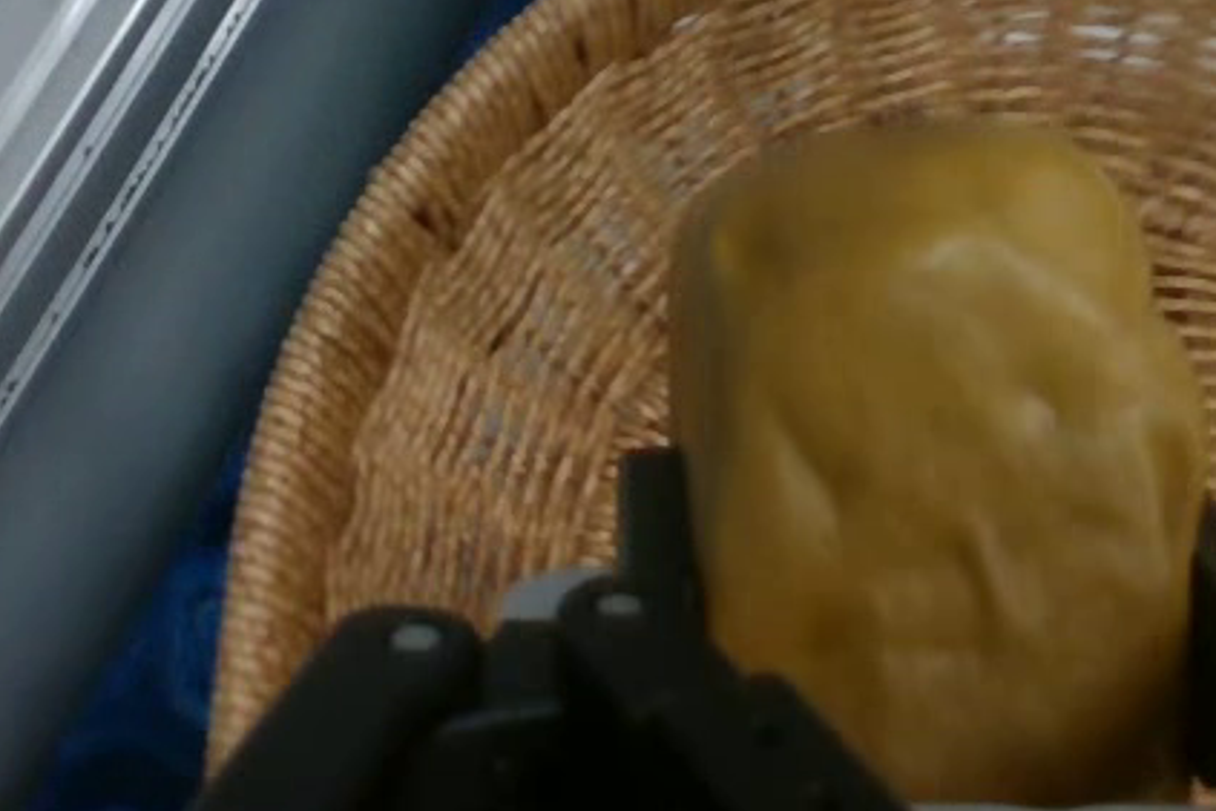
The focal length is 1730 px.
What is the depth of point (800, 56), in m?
0.330
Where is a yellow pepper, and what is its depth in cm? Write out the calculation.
Location: (935, 398)
Edge pixels: (688, 465), (1203, 465)
Size in pixels = 1203 - 688 = 515 px
Actual size ≈ 4.4 cm
Distance = focal length · actual size / size in pixels = 1730 · 4.4 / 515 = 14.8 cm
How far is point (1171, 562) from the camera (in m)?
0.146
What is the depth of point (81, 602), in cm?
58.4
